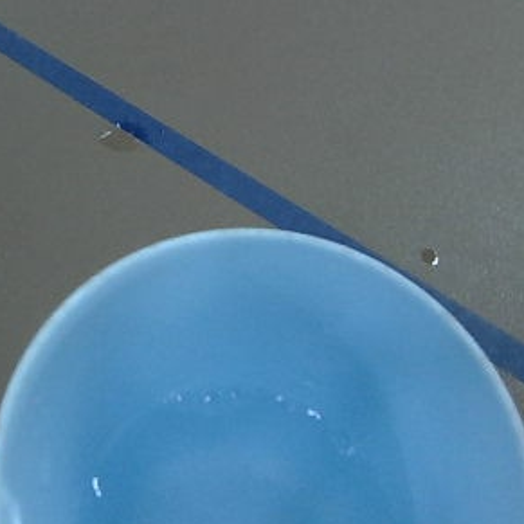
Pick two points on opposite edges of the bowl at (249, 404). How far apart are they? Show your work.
True size: about 7.6 cm
Opposite edges: (2, 402), (512, 402)
Size in the image = 512 - 2 = 510 px
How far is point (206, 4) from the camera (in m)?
0.30
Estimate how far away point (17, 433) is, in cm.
12.8
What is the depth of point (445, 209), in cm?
24.3
